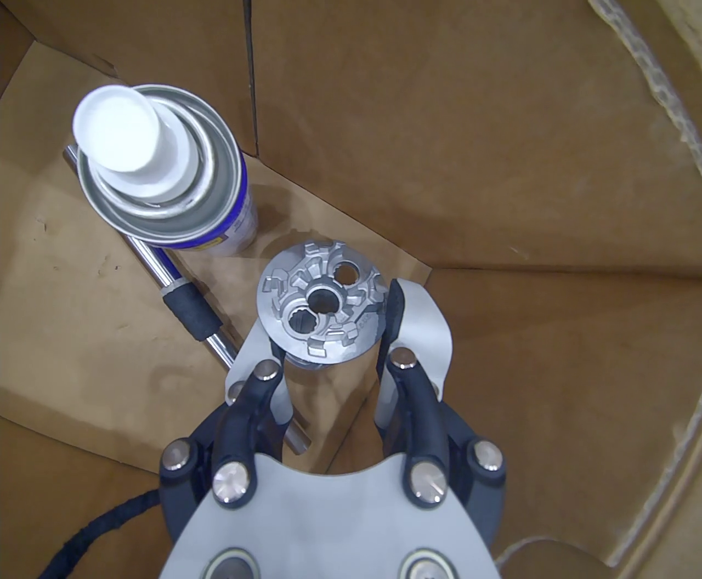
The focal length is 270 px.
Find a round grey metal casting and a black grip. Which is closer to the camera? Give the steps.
Round grey metal casting: at (320, 305), depth ≈ 11.3 cm
Black grip: at (190, 311), depth ≈ 14.8 cm
Depths: 11.3 < 14.8
Closer: round grey metal casting
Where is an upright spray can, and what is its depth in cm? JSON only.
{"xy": [163, 181], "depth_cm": 6.4}
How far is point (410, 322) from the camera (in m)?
0.096
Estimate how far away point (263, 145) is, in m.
0.136
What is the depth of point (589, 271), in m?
0.100
